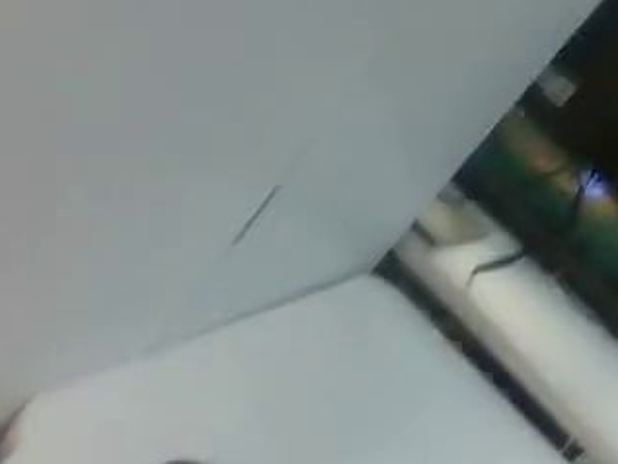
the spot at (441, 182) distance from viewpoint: 97 centimeters
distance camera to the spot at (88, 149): 47 centimeters
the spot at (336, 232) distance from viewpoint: 81 centimeters
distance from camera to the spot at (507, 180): 134 centimeters
